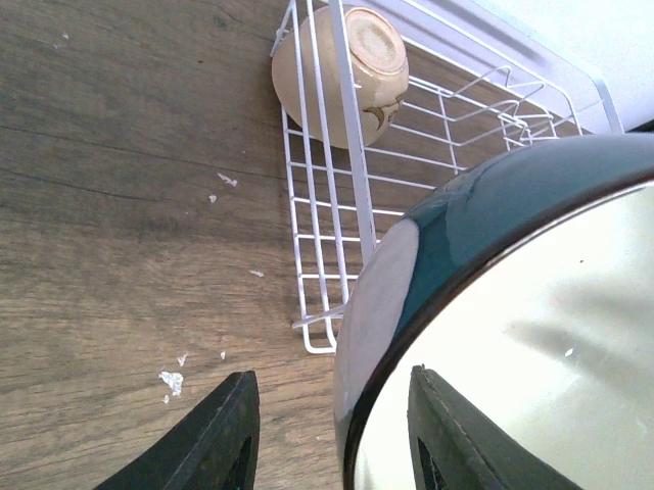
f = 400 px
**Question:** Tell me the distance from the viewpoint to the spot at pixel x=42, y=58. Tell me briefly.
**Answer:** Somewhere near 0.241 m.

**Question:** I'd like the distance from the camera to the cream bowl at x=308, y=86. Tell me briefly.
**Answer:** Approximately 0.293 m.

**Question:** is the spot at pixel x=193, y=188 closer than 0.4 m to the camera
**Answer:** yes

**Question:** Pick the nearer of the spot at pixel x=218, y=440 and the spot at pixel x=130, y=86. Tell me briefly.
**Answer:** The spot at pixel x=218, y=440 is the nearer one.

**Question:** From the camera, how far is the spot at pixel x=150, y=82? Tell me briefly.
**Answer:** That's 0.276 m.

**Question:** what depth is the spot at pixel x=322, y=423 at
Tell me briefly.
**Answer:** 0.271 m.

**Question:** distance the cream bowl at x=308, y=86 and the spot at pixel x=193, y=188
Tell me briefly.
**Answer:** About 0.112 m, straight-line.

